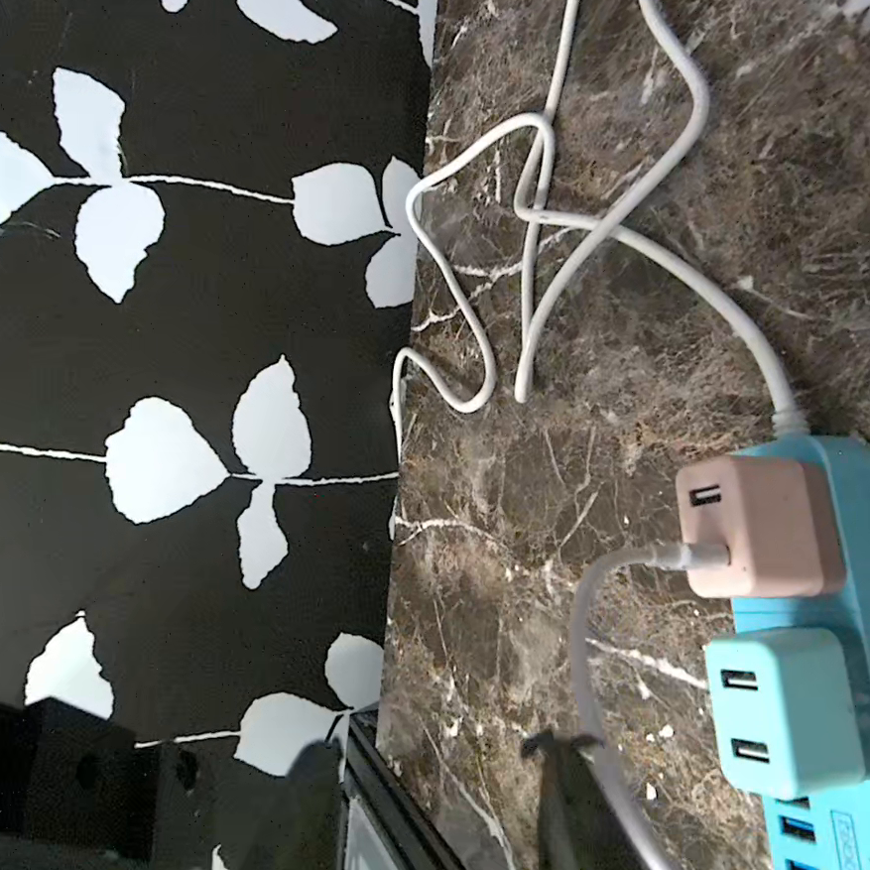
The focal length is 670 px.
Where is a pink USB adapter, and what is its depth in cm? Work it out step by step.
Pixel: (760, 526)
Edge pixels: (681, 534), (834, 519)
Size in pixels = √((834 - 681)² + (534 - 519)²) = 154 px
Physical size ≈ 4.9 cm
Distance from the camera = focal length × physical size / size in pixels = 670 × 4.9 / 154 = 21.3 cm
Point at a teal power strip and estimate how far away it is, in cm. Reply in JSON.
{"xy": [860, 691], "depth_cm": 20.9}
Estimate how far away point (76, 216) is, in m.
0.532
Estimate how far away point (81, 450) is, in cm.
53.3
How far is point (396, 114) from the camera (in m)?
0.658
